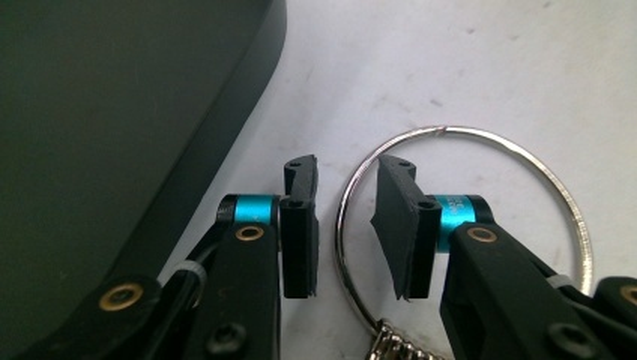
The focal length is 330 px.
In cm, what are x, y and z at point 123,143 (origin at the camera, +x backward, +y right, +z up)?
(-11.7, -7.0, 1.3)

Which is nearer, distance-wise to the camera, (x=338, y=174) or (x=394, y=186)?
(x=394, y=186)

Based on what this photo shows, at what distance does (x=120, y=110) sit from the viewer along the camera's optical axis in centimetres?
12.1

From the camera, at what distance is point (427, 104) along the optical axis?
12.7 cm

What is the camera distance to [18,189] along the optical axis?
0.111m

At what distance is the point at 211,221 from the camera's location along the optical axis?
0.111 m

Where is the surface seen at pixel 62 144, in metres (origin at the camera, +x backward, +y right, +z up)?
(-0.117, -0.092, 0.013)

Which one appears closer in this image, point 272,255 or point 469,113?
point 272,255

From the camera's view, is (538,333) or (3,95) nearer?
(538,333)

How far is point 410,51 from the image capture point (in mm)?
134

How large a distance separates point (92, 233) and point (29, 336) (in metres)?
0.034

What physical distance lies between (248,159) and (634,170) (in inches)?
5.70

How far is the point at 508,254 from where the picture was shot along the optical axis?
6.4 cm

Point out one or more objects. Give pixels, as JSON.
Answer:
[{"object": "key ring", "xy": [440, 131]}]

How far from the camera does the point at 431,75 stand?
0.429 ft

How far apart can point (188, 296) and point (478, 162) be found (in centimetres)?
10.7

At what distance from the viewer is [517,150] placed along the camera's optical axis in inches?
4.83

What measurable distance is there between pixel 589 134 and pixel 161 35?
17.4 cm
